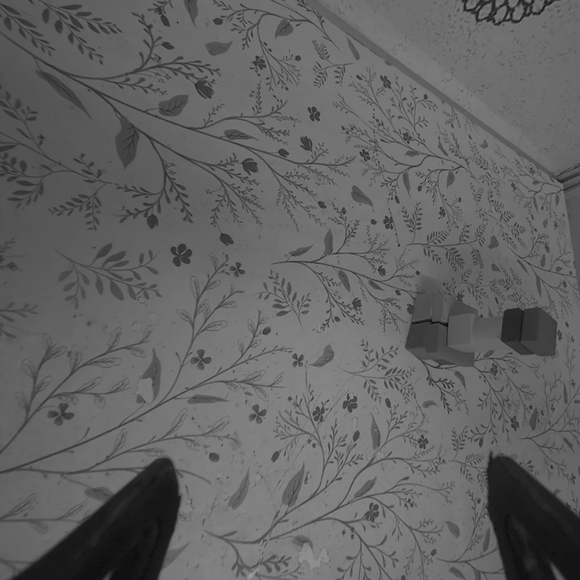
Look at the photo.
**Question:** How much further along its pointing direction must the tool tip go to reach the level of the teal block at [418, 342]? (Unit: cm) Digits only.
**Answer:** 23.6

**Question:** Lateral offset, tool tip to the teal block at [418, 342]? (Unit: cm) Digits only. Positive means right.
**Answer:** 9.3

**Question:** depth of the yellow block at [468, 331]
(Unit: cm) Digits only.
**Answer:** 32.5

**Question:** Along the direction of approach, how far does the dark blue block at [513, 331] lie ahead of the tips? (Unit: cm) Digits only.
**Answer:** 18.0

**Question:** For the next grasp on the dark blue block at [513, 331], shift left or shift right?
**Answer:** right

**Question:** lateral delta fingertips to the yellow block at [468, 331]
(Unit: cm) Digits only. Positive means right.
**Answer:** 13.3

